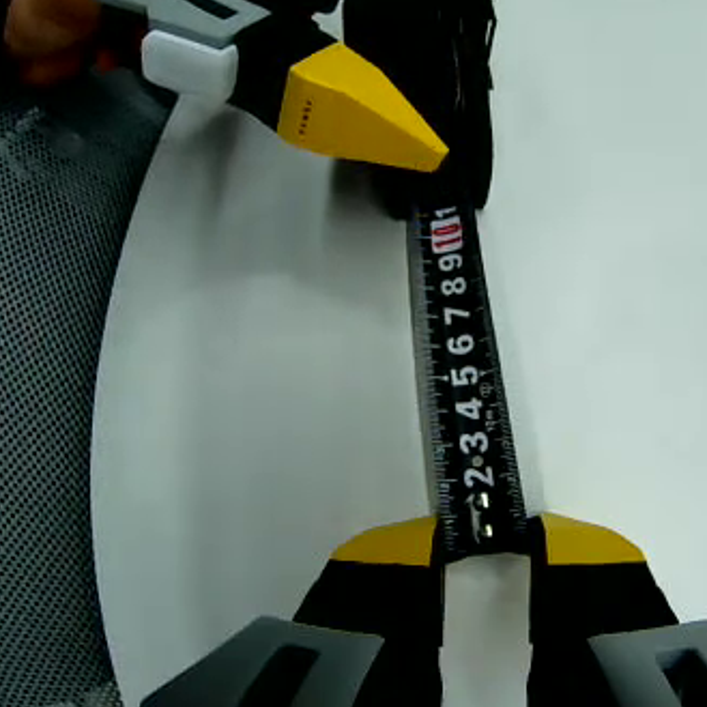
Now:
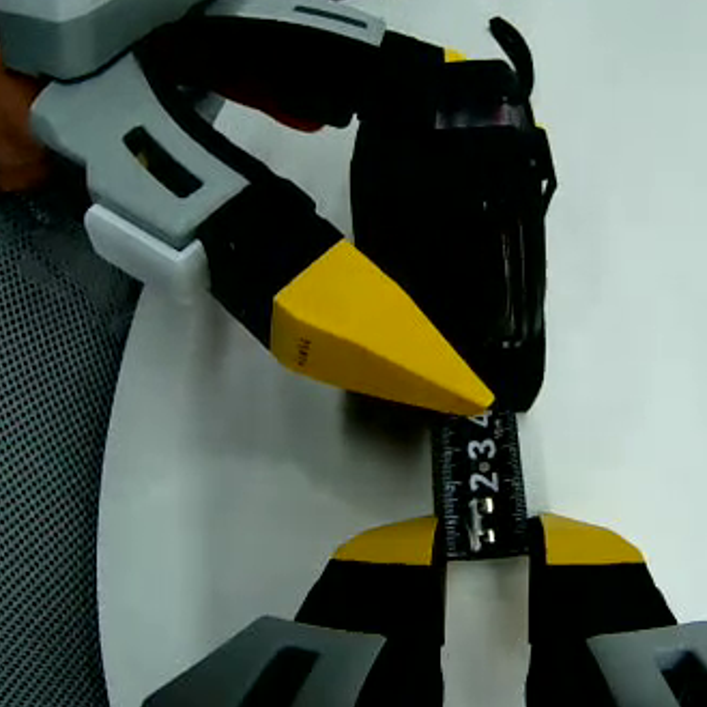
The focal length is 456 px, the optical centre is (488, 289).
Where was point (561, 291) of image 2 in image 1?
[521, 136]
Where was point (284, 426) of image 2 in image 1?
[279, 256]
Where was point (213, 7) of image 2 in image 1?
out of view
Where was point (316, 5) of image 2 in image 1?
out of view
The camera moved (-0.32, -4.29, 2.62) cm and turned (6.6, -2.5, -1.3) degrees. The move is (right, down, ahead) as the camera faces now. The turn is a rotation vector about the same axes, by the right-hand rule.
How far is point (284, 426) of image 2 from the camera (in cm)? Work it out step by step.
Same point in image 1: (279, 256)
Lens distortion: too large to triangulate
Depth ≈ 14.1 cm
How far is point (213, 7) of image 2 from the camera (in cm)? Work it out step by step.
Same point in image 1: out of view, so can't triangulate
Depth ≈ 12.3 cm
